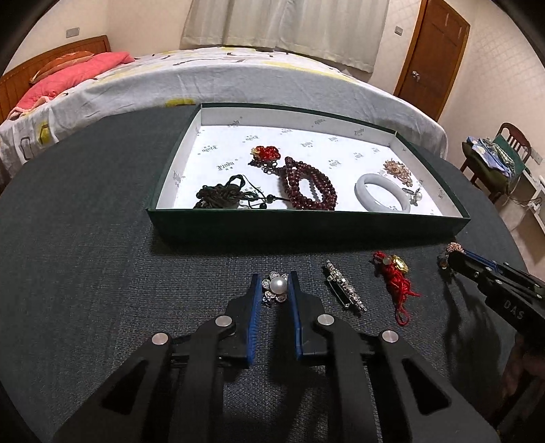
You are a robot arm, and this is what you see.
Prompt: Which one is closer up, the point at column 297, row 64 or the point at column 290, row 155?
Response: The point at column 290, row 155

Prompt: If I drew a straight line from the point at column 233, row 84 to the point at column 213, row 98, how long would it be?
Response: 5.6 centimeters

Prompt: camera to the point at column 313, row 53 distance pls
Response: 129.4 centimeters

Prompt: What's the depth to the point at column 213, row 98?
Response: 41.0 centimeters

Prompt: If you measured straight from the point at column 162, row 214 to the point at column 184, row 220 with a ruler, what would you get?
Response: 1.5 centimeters

